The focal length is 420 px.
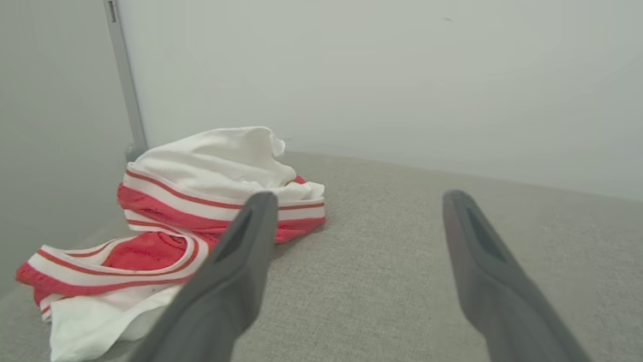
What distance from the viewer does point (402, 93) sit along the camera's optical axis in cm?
66.8

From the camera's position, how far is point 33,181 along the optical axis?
28.65 inches

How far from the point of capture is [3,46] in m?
0.644

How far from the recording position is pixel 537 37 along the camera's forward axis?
0.555 metres

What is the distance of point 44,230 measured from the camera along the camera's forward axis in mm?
765

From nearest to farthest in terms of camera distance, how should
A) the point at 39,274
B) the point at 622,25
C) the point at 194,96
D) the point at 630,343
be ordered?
the point at 630,343 → the point at 39,274 → the point at 622,25 → the point at 194,96

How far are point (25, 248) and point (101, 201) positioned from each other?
158mm

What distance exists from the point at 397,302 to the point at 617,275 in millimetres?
180

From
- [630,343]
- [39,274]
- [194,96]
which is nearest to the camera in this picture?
[630,343]

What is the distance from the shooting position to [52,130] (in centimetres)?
74.3

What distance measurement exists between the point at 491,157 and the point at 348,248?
400mm

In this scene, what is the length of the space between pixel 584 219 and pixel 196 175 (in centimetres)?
35.6

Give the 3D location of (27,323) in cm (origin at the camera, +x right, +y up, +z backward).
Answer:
(-21.0, -10.3, -31.9)

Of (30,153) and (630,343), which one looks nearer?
(630,343)

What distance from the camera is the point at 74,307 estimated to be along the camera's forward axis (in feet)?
0.961

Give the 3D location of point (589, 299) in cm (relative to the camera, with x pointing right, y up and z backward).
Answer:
(19.4, -8.7, -28.1)

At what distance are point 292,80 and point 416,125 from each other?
0.231m

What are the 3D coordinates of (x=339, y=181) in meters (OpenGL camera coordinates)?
(0.020, 0.000, -0.478)

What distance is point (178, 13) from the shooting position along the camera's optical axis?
30.30 inches

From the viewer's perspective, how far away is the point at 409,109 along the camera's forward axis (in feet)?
2.212

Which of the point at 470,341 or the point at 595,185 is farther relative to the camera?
the point at 595,185

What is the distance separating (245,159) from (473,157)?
45.5 centimetres
